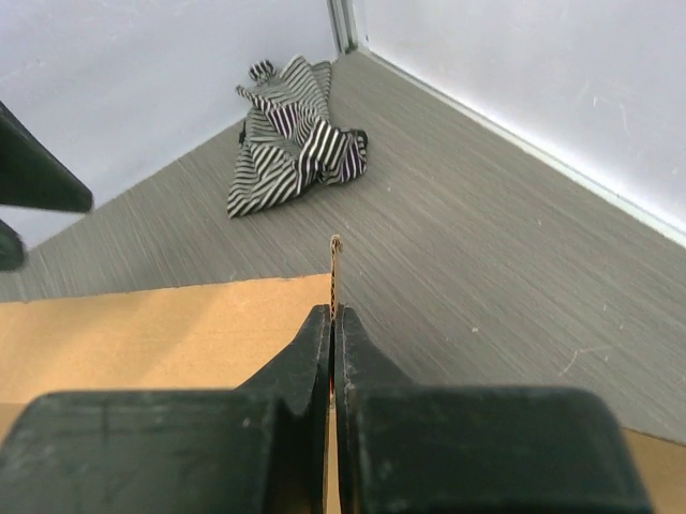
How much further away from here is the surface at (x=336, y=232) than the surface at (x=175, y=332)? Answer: about 28.3 centimetres
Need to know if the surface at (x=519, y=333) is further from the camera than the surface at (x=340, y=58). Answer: no
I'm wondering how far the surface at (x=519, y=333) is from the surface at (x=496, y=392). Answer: about 39.4 centimetres
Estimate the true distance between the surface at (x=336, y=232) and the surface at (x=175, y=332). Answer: about 30.2 centimetres
